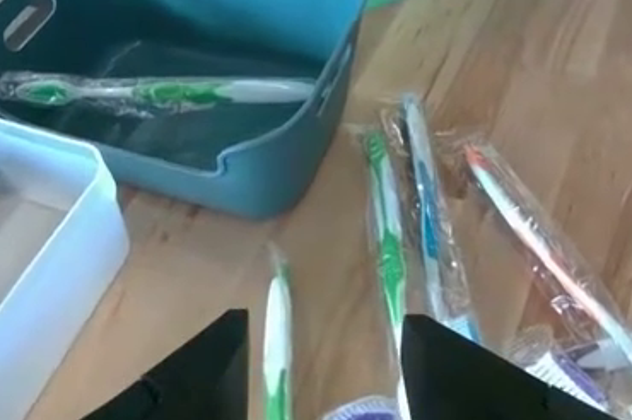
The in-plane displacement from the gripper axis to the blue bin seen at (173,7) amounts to 80 millimeters left and 82 millimeters up.
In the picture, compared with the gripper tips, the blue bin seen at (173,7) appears higher.
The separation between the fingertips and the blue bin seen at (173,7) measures 323 millimeters.
